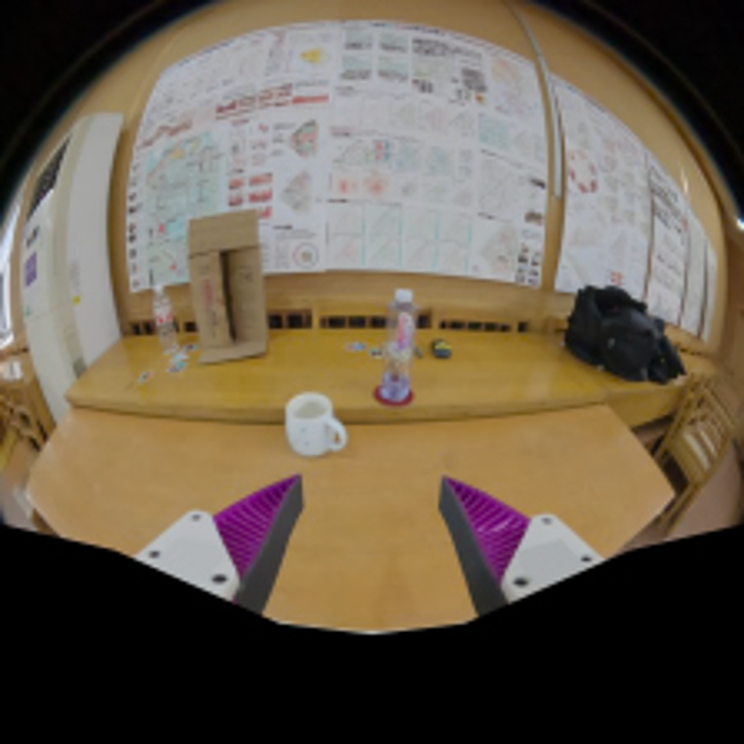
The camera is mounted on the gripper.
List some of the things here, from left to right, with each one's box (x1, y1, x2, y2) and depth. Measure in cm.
- clear plastic bottle: [153, 286, 179, 355], 71.9 cm
- brown cardboard box: [189, 209, 269, 362], 68.5 cm
- white mug: [286, 392, 349, 455], 49.5 cm
- clear plastic bottle: [379, 289, 418, 402], 56.1 cm
- tape measure: [432, 339, 452, 359], 81.6 cm

